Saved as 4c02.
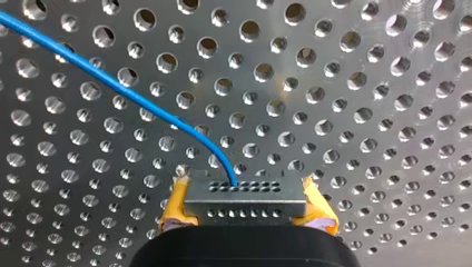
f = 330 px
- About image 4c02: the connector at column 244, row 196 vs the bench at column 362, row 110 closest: The connector
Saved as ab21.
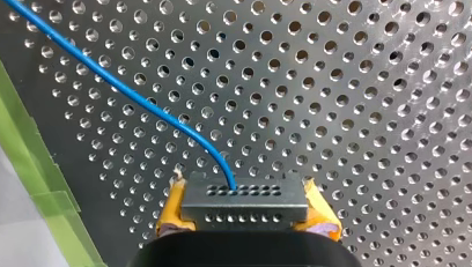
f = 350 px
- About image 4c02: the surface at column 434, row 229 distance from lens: 222 mm
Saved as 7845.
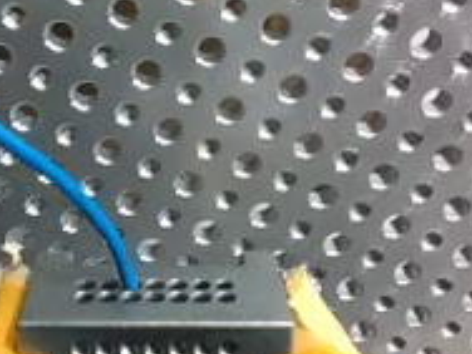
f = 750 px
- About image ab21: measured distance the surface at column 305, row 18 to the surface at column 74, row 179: 237 mm
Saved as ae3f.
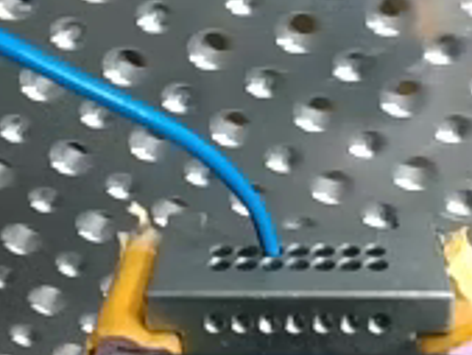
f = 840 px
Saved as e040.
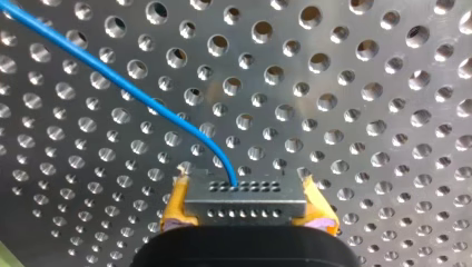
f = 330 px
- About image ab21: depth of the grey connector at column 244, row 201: 113 mm
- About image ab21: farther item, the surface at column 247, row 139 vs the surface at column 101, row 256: The surface at column 101, row 256
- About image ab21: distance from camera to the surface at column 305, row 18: 238 mm
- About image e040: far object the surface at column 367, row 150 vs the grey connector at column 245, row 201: The surface at column 367, row 150
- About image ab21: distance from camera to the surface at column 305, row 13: 237 mm
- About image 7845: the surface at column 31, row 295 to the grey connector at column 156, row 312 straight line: 21 mm
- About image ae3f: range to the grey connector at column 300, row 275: 116 mm
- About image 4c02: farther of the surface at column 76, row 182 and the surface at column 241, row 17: The surface at column 76, row 182
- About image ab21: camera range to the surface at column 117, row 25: 255 mm
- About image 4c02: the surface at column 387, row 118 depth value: 173 mm
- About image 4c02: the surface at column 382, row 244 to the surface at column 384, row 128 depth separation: 52 mm
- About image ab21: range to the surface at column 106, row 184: 311 mm
